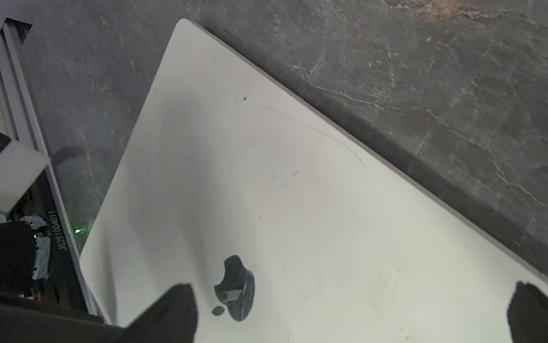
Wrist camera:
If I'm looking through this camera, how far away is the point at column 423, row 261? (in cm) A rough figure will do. 15 centimetres
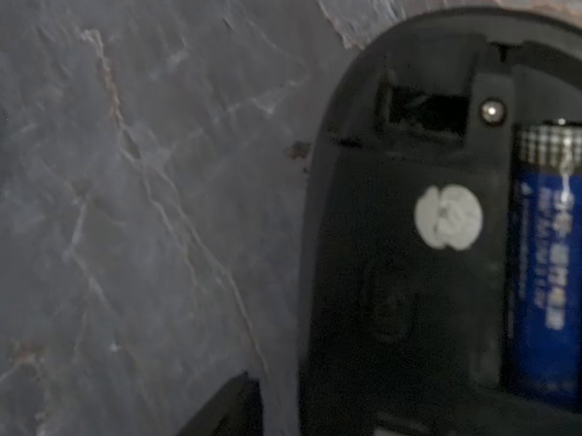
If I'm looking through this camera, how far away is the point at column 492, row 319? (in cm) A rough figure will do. 7 centimetres
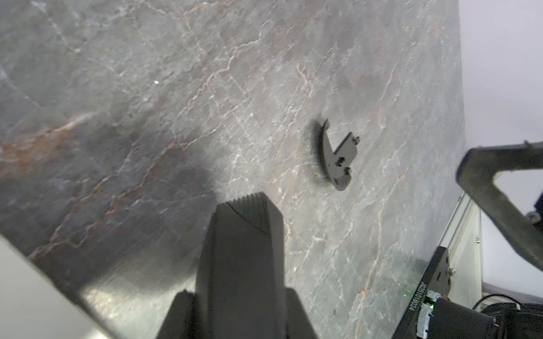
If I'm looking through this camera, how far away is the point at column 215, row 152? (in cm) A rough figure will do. 14 centimetres
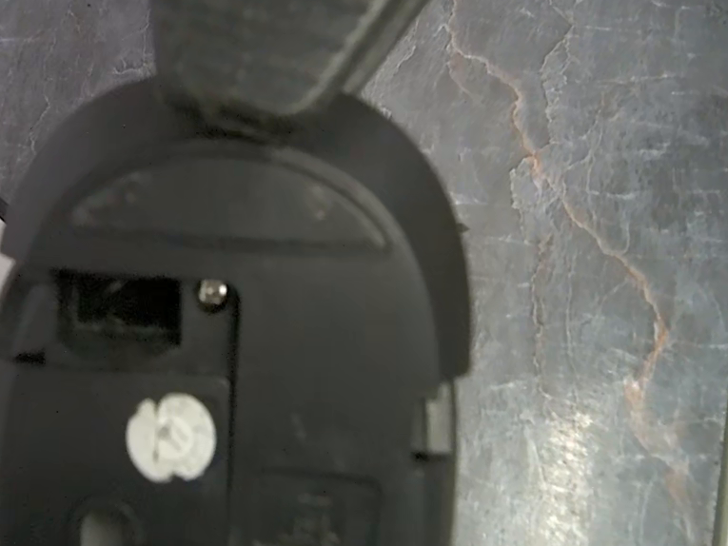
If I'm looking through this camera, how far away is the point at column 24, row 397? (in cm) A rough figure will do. 6 centimetres
